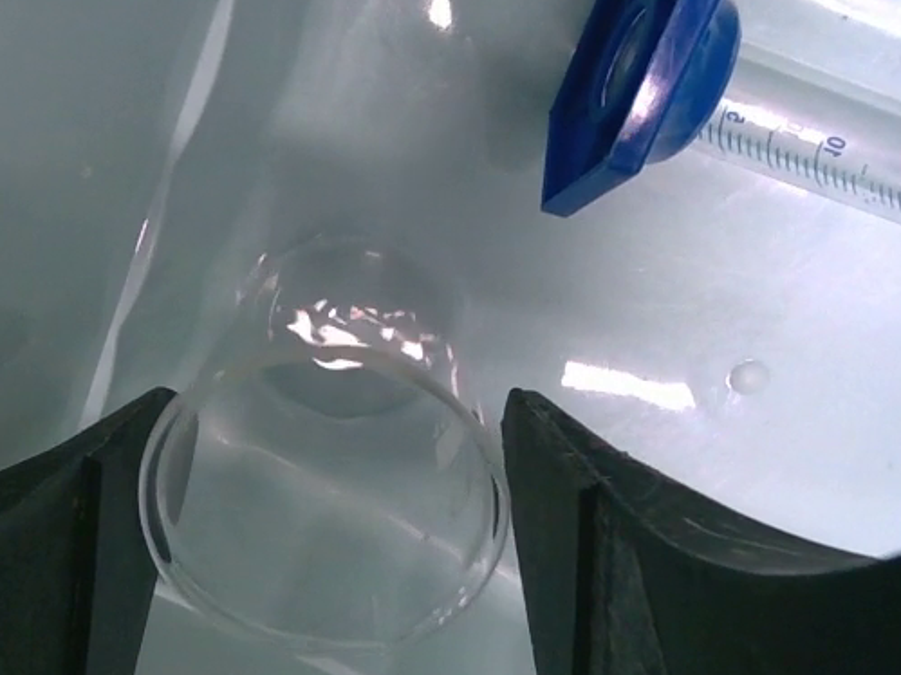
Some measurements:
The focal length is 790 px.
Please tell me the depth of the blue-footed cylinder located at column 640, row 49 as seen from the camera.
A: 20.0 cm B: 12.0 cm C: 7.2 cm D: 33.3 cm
B
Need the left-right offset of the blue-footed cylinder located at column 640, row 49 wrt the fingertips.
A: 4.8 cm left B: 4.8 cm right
B
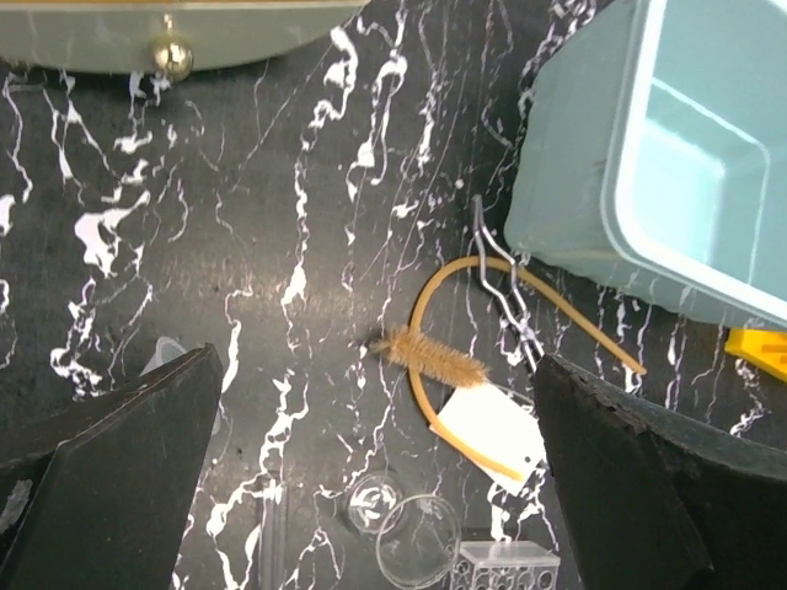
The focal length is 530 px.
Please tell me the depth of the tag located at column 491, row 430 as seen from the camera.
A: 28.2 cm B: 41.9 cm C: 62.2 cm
B
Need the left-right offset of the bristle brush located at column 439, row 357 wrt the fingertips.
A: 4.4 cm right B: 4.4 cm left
A
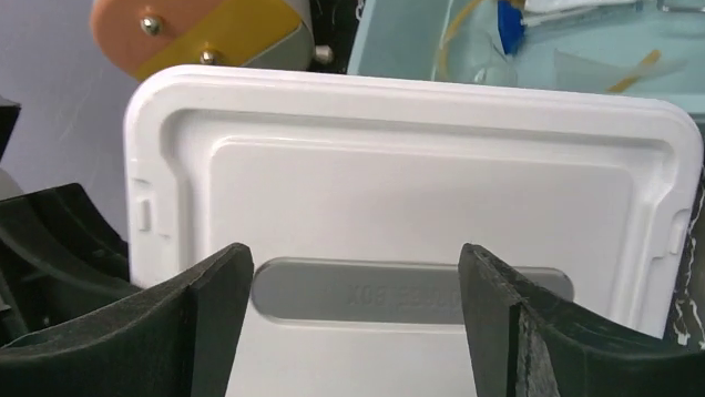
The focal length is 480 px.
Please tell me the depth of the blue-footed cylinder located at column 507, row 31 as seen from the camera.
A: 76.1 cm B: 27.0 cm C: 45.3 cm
C
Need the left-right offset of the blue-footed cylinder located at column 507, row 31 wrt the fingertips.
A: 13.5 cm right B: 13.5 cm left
A
